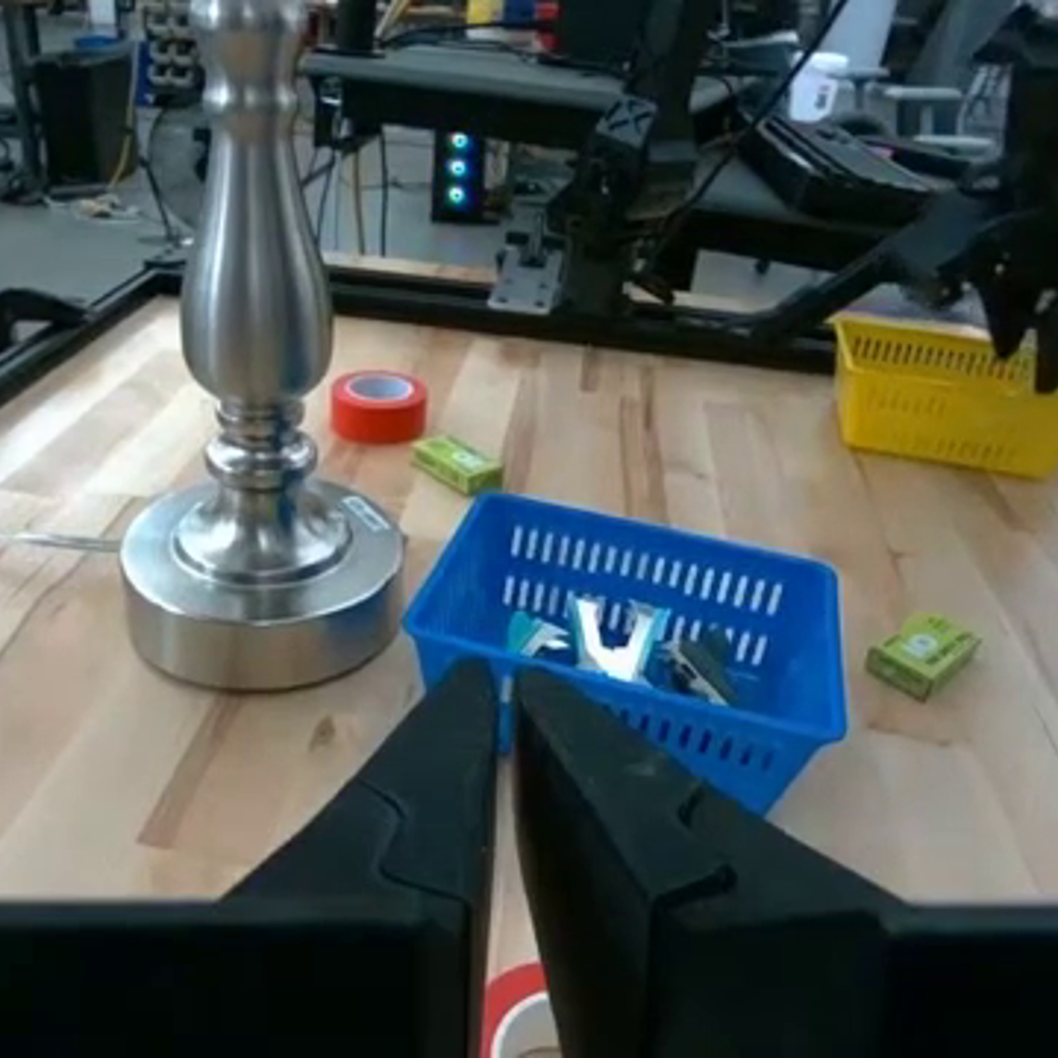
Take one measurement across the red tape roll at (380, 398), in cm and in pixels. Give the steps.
Physical size ≈ 5.7 cm
Edges: (333, 407), (424, 407)
Apparent size = 424 − 333 = 91 px
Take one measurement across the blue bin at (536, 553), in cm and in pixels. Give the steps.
Physical size ≈ 15.4 cm
Edges: (423, 589), (846, 703)
Apparent size = √((846 − 423)² + (703 − 589)²) = 438 px
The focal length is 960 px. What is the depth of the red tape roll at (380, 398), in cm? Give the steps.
Distance from the camera = focal length × physical size / apparent size = 960 × 5.7 / 91 = 60.1 cm
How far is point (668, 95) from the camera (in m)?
0.652
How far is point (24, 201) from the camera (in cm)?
385.1
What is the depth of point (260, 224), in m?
0.340
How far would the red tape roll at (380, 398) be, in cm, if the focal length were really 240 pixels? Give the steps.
Distance from the camera = focal length × physical size / apparent size = 240 × 5.7 / 91 = 15.0 cm
